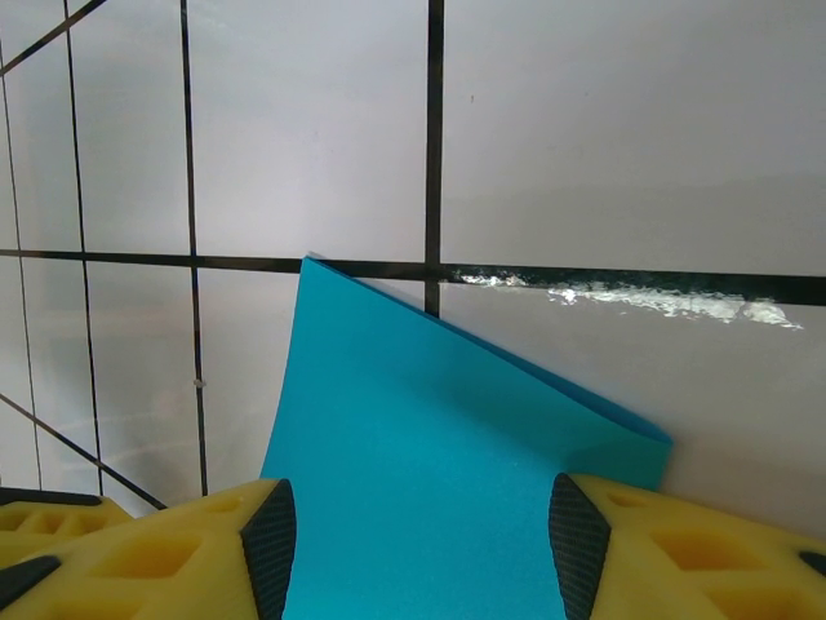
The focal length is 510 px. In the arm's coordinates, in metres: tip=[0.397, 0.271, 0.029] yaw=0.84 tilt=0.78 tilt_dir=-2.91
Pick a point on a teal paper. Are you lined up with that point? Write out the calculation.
Teal paper: pixel (420, 444)
Going straight down, the gripper lands at: (474, 477)
Offset right in the image ≈ -0.014 m
Offset up in the image ≈ 0.005 m
Image right, in the arm's axes = (cos(yaw), sin(yaw)) = (cos(0.84), sin(0.84)) = (0.667, 0.745)
Image up, in the arm's axes = (-sin(yaw), cos(yaw)) = (-0.745, 0.667)
Move = offset right · image right + offset up · image up = -0.014 · (0.667, 0.745) + 0.005 · (-0.745, 0.667) = (-0.013, -0.007) m
Goal = tip + move = (0.397, 0.271) + (-0.013, -0.007) = (0.384, 0.264) m
Length of the move = √((-0.013)² + (-0.007)²) = 0.015 m
Lined up (within 0.02 m)? 0.015 < 0.02, so yes
